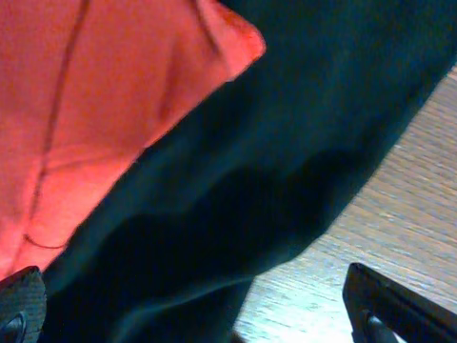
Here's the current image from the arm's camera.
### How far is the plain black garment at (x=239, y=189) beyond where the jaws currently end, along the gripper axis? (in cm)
Roughly 4.8 cm.

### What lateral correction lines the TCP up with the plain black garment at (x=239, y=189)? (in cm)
1.9 cm to the right.

